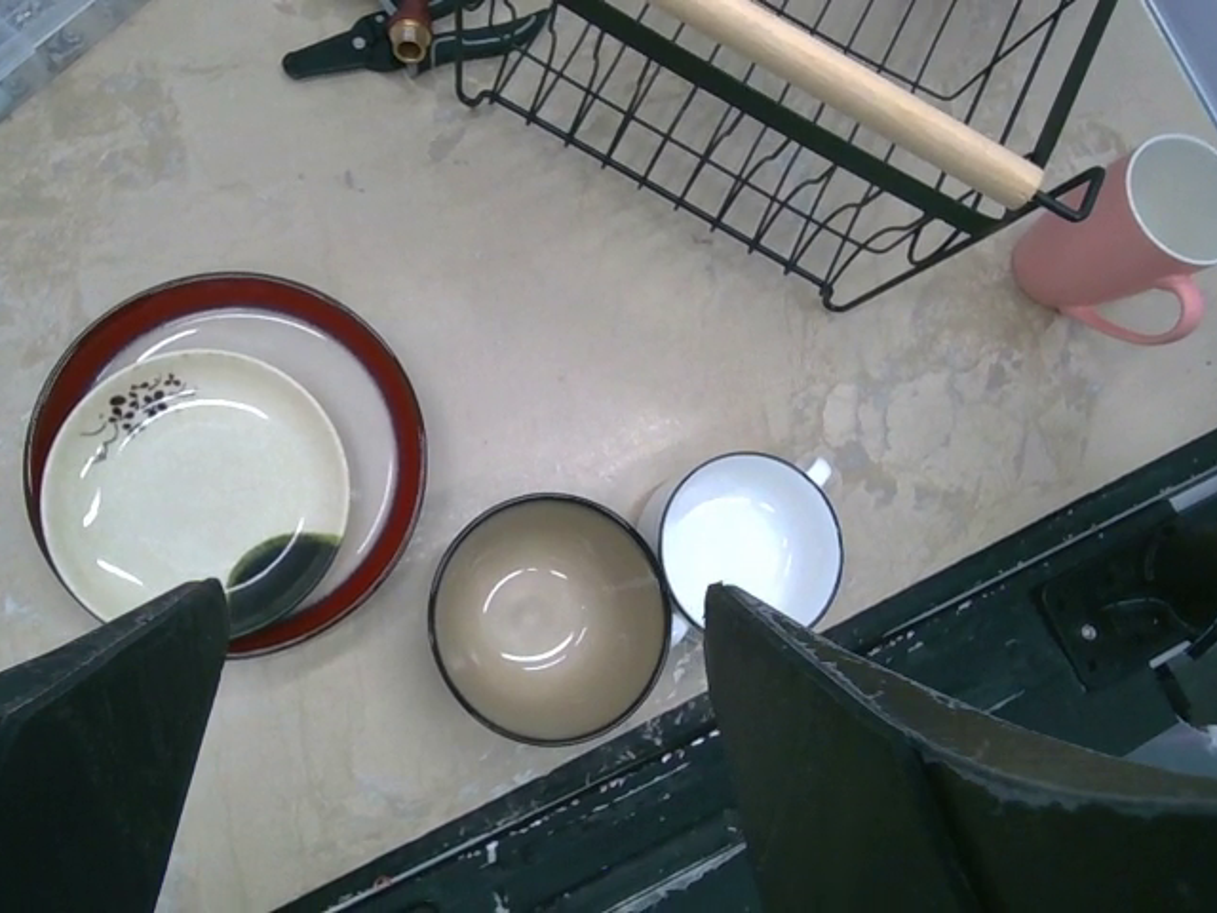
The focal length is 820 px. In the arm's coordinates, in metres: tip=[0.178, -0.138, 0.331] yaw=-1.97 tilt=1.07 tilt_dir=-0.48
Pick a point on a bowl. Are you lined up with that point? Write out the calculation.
Bowl: at (550, 600)
Going straight down, the gripper lands at: (405, 631)
Offset right in the image ≈ 0.082 m
Offset up in the image ≈ 0.017 m
Image right, in the arm's axes = (cos(yaw), sin(yaw)) = (cos(-1.97), sin(-1.97)) = (-0.389, -0.921)
Image up, in the arm's axes = (-sin(yaw), cos(yaw)) = (0.921, -0.389)
Move = offset right · image right + offset up · image up = 0.082 · (-0.389, -0.921) + 0.017 · (0.921, -0.389) = (-0.016, -0.082) m
Target = tip + move = (0.178, -0.138) + (-0.016, -0.082) = (0.162, -0.220) m
Distance to move = √((-0.016)² + (-0.082)²) = 0.084 m
Lined up (within 0.02 m)? 0.084 ≥ 0.02, so no
